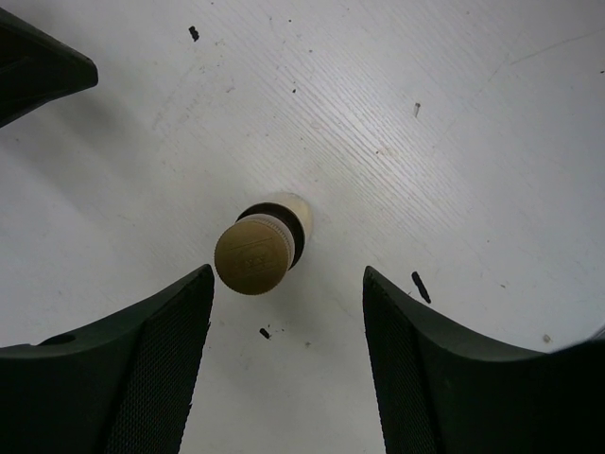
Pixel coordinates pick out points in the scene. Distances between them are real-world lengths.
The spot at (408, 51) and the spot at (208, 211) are 0.191 m apart.
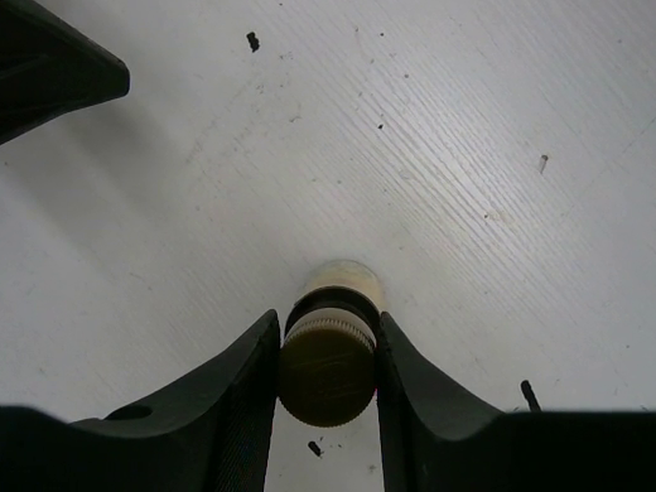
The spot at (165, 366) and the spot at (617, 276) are 0.264 m apart.
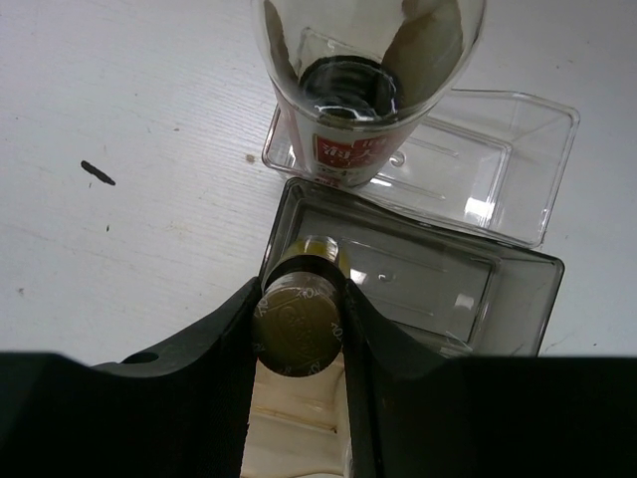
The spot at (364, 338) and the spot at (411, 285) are 0.195 m apart.
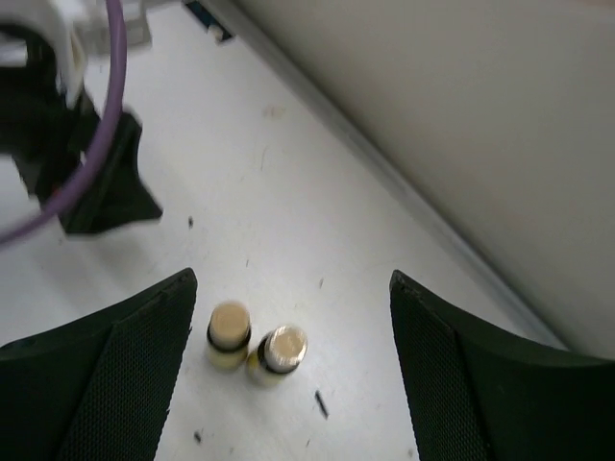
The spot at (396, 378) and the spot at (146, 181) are 0.384 m apart.
